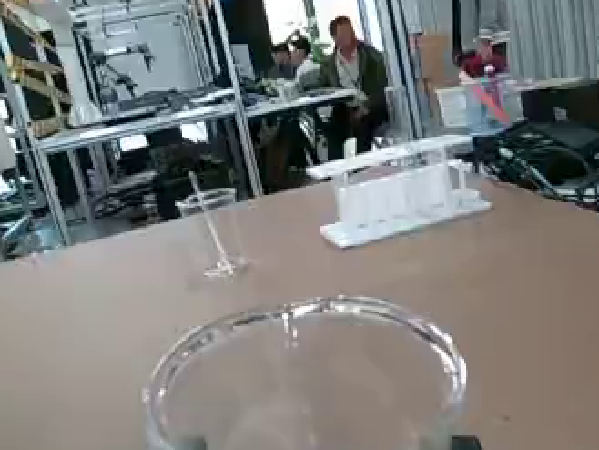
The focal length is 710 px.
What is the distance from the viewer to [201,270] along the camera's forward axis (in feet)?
3.093

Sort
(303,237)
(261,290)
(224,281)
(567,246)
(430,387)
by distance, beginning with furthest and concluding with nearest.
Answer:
(303,237)
(224,281)
(261,290)
(567,246)
(430,387)

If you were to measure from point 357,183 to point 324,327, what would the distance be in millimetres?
776

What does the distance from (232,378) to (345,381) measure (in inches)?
1.04

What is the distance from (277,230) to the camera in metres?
1.066

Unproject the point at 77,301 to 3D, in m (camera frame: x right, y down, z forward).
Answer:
(-0.280, 0.097, 0.927)

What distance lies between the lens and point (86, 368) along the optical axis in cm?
69.7

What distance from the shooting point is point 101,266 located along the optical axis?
3.563 ft

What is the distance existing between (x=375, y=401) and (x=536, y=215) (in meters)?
0.748

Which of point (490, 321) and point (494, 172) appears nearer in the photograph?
point (490, 321)

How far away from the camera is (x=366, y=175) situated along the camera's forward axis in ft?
3.169

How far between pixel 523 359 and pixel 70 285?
700 mm

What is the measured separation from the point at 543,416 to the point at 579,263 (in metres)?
0.277

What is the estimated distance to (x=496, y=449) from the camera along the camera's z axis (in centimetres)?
41.8

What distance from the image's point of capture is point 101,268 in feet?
3.522

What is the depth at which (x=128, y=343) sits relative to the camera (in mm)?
738

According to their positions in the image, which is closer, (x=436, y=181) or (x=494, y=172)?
(x=436, y=181)

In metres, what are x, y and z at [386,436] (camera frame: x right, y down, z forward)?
(0.021, 0.049, 0.164)

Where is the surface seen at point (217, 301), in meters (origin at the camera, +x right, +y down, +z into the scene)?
(-0.090, 0.086, 0.804)

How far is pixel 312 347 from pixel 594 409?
33.5 cm

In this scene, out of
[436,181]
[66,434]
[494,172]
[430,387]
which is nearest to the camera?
[430,387]

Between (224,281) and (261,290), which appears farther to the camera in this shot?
(224,281)

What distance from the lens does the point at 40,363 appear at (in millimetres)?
736
